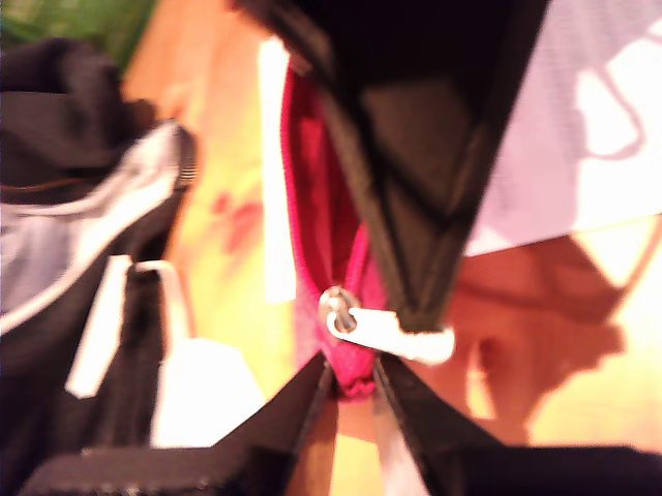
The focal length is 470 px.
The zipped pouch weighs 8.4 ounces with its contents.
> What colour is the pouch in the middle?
Pinkish red
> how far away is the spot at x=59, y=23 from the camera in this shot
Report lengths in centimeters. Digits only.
38
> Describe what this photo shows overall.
A close, blurry and brightly lit view looks down at a wooden surface, with dark gripper jaws along the bottom edge. A pinkish-red zipped pouch with a metal zip slider is in the middle, partly covered by a dark object. Dark and pale fabric lies on the left, and a white sheet of paper is at the upper right.
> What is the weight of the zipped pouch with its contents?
8.4 ounces
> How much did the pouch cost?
The photo can't tell me that.
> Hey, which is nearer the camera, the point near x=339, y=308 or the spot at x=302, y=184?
point near x=339, y=308
